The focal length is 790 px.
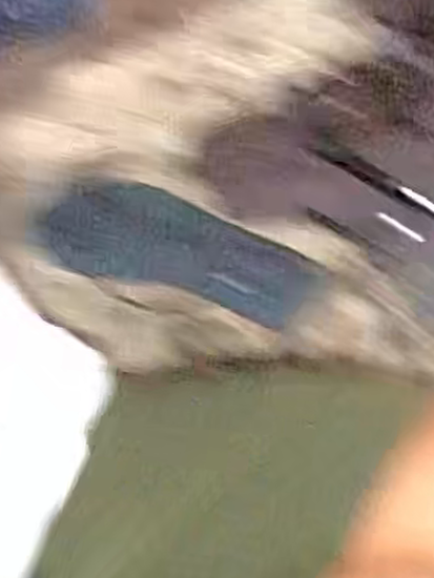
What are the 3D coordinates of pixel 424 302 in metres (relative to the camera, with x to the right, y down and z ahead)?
(0.171, 0.011, 0.642)

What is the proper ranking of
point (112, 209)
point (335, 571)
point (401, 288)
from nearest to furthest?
point (335, 571) → point (401, 288) → point (112, 209)

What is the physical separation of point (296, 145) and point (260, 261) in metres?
0.11

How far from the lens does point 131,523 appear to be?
0.51m

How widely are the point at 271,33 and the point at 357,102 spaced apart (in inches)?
5.03

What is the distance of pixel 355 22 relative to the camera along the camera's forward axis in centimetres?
75.0

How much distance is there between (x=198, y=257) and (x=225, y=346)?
0.08 metres

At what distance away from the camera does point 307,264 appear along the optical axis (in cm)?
66.4

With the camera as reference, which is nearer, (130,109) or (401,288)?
(401,288)

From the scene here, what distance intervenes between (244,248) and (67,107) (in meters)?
0.23

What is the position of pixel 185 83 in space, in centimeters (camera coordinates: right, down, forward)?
(-2.7, -19.0, 75.8)

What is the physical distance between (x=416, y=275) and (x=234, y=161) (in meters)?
0.19

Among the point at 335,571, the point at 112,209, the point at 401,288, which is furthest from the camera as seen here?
the point at 112,209

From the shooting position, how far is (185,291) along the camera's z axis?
67.6 centimetres

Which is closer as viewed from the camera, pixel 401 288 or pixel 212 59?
pixel 401 288

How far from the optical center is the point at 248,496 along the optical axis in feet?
1.67

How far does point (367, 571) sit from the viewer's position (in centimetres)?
44.8

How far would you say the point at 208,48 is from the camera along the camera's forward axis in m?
0.77

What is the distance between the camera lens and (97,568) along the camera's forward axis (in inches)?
19.71

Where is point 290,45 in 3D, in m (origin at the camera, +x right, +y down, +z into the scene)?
(0.071, -0.226, 0.754)

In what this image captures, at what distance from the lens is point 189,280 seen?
67.5 centimetres

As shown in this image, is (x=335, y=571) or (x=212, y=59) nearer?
(x=335, y=571)

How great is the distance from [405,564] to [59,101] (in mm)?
532
